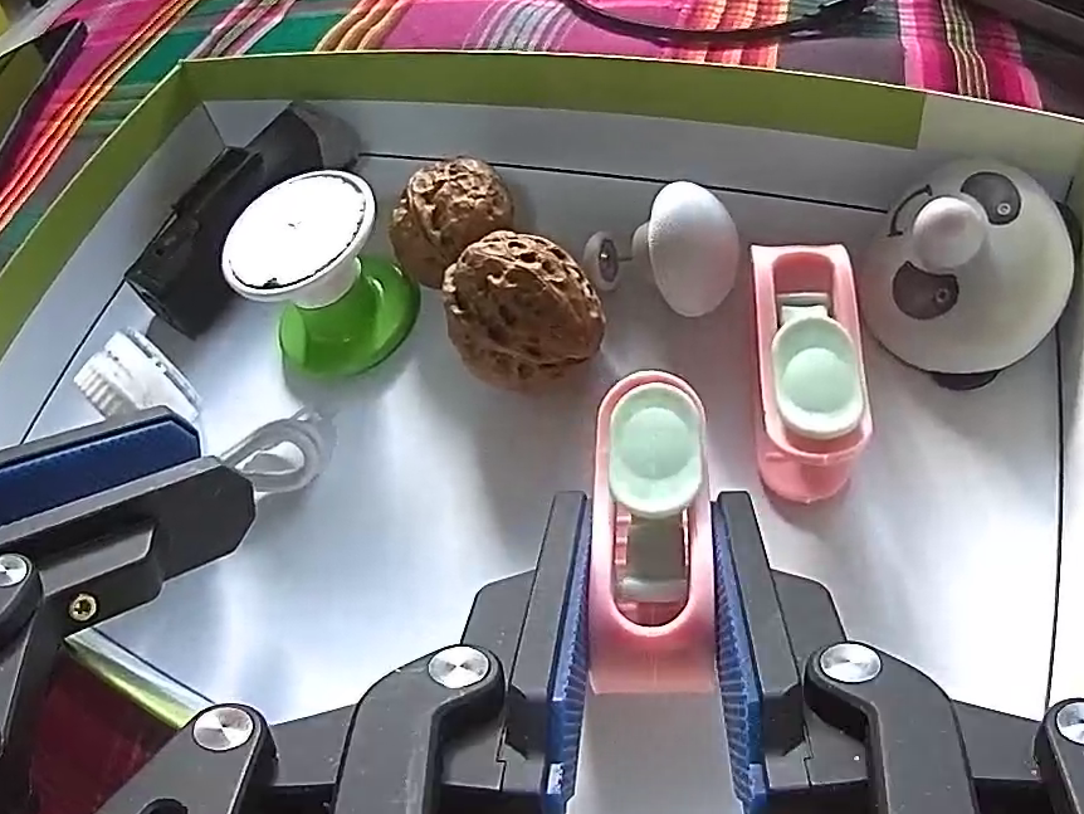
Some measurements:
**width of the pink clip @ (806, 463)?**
17 millimetres

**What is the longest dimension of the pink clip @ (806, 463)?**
45 millimetres

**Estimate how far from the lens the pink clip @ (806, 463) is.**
116 millimetres

